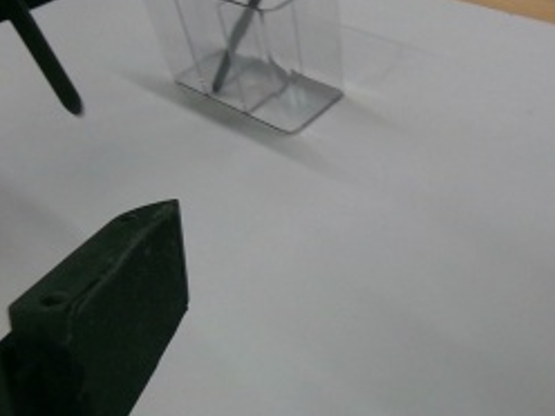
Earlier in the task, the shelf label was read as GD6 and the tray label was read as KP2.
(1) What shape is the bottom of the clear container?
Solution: Its bottom is roughly rectangular.
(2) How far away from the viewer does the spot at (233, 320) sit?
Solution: ~231 mm
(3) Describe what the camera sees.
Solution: A clear plastic container with a dark, thin stick-like object inside stands on a plain whitish surface. Dark gripper parts reach in from the left side, and a strip of tan shows at the top right corner.
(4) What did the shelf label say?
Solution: The shelf label said GD6.
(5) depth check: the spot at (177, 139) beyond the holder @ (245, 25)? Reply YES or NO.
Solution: YES
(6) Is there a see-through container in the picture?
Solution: Yes, there is.
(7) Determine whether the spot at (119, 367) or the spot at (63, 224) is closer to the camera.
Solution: the spot at (119, 367)
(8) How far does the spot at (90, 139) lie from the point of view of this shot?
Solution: ~347 mm
